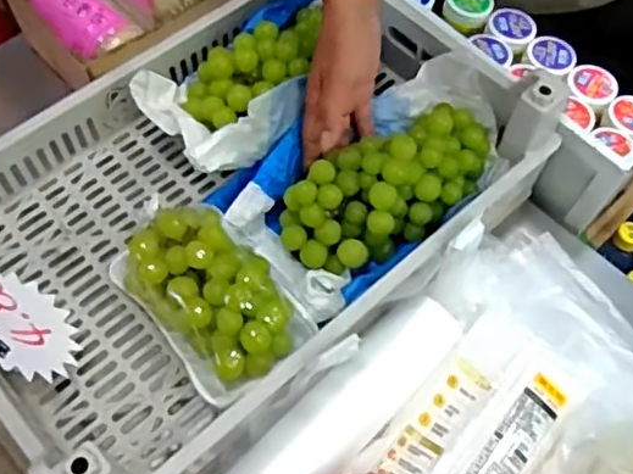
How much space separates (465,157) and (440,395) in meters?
0.225

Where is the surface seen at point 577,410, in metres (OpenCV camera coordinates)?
(0.238, 0.158, 0.647)

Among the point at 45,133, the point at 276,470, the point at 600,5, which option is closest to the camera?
the point at 276,470

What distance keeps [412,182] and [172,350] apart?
0.896 feet

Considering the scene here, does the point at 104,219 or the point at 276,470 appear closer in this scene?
the point at 276,470

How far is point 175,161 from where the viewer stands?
2.551 ft

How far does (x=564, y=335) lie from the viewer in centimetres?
68.9

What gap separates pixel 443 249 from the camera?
0.645 m

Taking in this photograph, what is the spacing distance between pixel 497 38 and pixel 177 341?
484 millimetres

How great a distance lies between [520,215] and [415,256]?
229 millimetres

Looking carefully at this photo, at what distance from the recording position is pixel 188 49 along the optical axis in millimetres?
788

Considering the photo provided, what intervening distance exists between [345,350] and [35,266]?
34.0 centimetres

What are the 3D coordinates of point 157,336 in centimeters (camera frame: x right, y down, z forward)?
(-14.9, 9.4, 66.5)

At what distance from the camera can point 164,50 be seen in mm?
769

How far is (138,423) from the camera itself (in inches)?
24.81

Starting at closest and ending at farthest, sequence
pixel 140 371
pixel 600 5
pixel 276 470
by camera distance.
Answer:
1. pixel 276 470
2. pixel 140 371
3. pixel 600 5

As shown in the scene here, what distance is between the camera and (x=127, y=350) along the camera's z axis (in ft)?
2.182

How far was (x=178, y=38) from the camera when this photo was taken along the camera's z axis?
775 mm

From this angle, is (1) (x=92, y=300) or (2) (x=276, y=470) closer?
(2) (x=276, y=470)

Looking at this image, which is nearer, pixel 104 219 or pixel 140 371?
pixel 140 371

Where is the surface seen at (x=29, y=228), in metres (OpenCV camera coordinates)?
(-0.298, -0.009, 0.732)

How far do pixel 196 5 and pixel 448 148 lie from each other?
330mm

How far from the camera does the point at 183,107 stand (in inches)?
29.37
